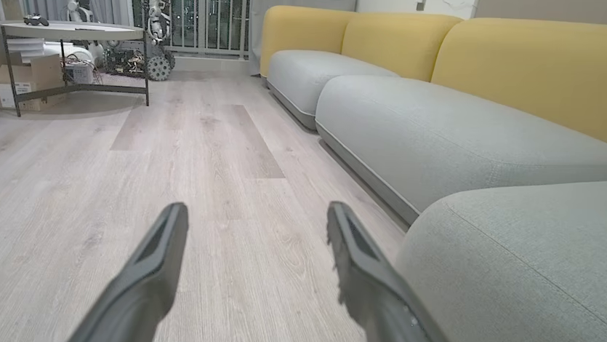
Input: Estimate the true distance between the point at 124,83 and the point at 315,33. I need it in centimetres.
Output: My estimate is 162 cm.
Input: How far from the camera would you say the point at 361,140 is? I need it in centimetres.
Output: Maybe 141 cm.
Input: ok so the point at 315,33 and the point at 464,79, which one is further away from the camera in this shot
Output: The point at 315,33 is further away.
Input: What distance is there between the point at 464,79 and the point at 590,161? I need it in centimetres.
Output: The distance is about 92 cm.
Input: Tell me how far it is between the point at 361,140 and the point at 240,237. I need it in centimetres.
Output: approx 64 cm
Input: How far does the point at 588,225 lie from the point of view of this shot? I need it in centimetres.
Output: Its depth is about 54 cm.
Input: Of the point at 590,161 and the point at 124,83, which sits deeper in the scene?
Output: The point at 124,83, I'd say.
